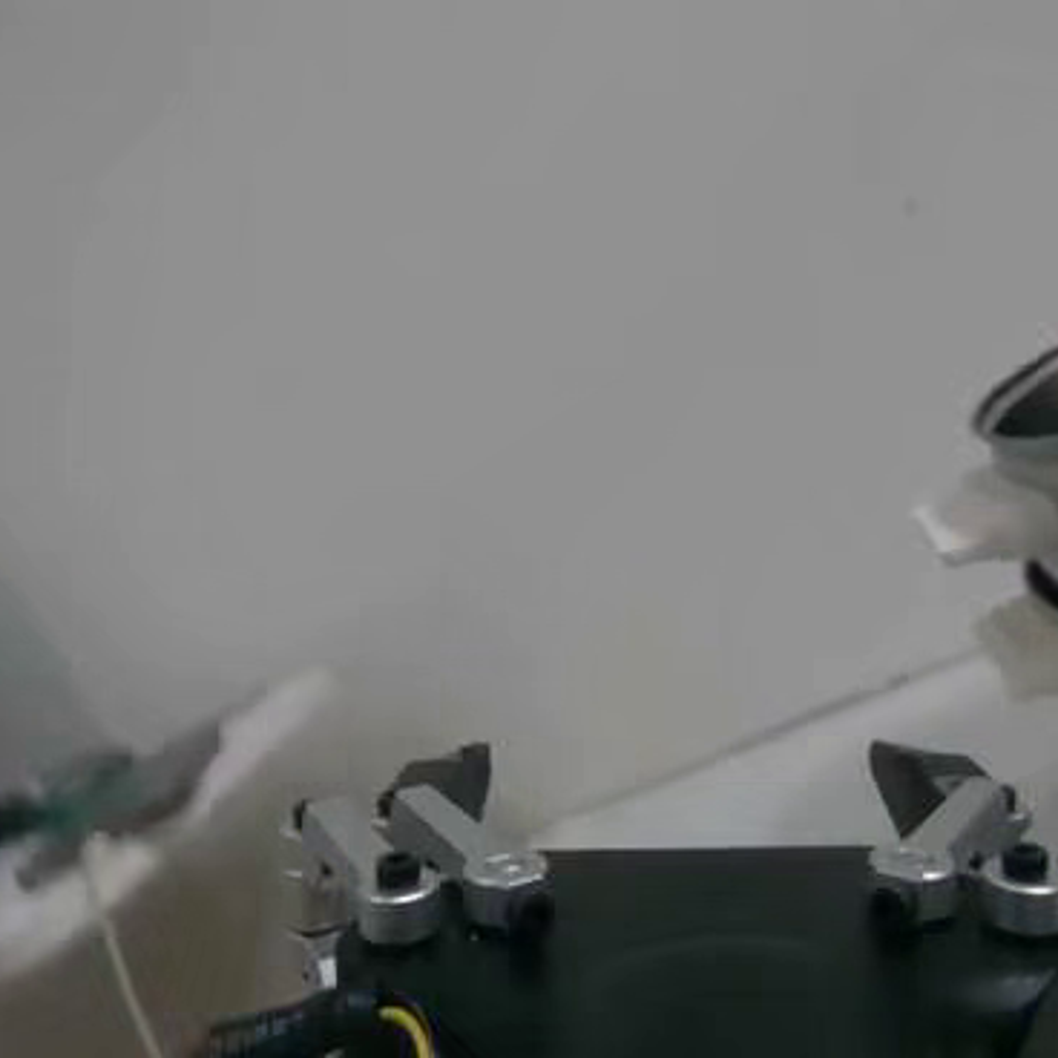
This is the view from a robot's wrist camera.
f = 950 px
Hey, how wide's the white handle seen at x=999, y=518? ~4.1 cm
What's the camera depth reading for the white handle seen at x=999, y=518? ~35.2 cm
